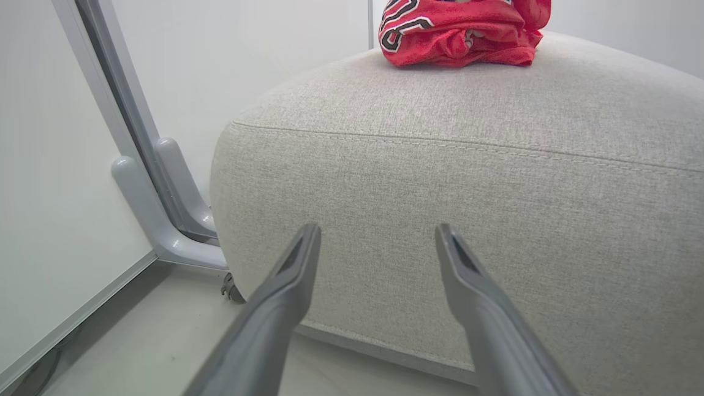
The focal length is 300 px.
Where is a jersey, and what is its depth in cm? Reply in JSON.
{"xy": [460, 30], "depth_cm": 26.1}
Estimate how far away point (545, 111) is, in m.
0.21
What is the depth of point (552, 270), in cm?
20.5
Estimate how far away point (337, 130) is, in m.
0.24
